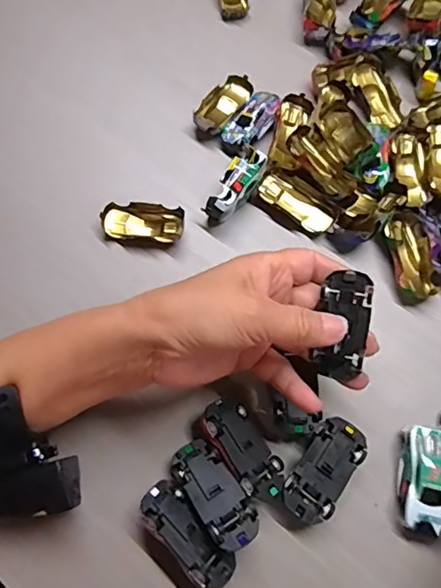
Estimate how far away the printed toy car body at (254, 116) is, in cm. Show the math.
Endpoints: (276, 94), (229, 147)
Real size ~ 6.0 cm
Apparent size = sqrt((276 - 229)**2 + (147 - 94)**2) = 71 px
Focal length ~ 490 px
Distance from the camera = focal length * real size / apparent size = 490 * 6.0 / 71 = 41.4 cm
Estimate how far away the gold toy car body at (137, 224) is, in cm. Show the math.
Endpoints: (100, 219), (184, 227)
Real size ~ 6.6 cm
Apparent size = sqrt((184 - 100)**2 + (227 - 219)**2) = 84 px
Distance from the camera = focal length * real size / apparent size = 490 * 6.6 / 84 = 38.5 cm
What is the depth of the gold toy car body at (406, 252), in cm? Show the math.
Endpoints: (399, 211), (421, 302)
Real size ~ 7.0 cm
Apparent size = sqrt((421 - 399)**2 + (302 - 211)**2) = 94 px
Distance from the camera = focal length * real size / apparent size = 490 * 7.0 / 94 = 36.5 cm
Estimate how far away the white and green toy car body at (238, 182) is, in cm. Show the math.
Endpoints: (259, 150), (211, 227)
Real size ~ 7.0 cm
Apparent size = sqrt((259 - 211)**2 + (227 - 150)**2) = 91 px
Distance from the camera = focal length * real size / apparent size = 490 * 7.0 / 91 = 37.7 cm
